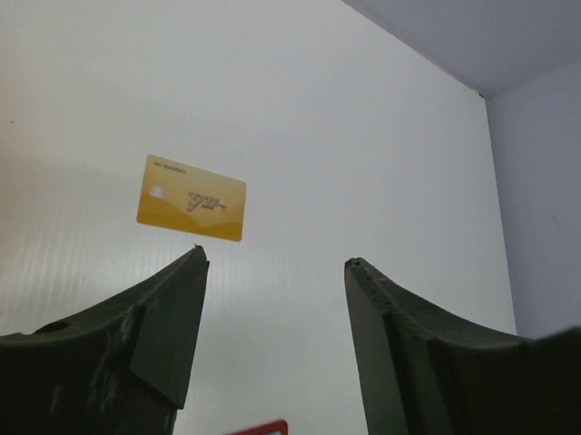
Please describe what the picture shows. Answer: The picture shows a gold-coloured card lying on a pale surface beyond two dark gripper fingers, with part of a red object visible at the bottom edge.
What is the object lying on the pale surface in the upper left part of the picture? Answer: A gold card with a chip
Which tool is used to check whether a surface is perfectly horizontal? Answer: A spirit level
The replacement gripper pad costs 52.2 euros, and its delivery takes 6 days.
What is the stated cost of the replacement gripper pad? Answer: The replacement gripper pad costs 52.2 euros.
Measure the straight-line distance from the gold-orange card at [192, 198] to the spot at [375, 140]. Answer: 25.4 cm
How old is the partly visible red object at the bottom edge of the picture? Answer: The age of the red object cannot be determined from the photo.
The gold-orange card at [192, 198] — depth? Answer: 27.7 cm
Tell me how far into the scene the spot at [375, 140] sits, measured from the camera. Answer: 43.6 cm
